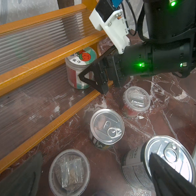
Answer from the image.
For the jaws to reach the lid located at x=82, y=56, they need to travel 3.1 cm to the left, 4.7 cm up and 23.5 cm forward.
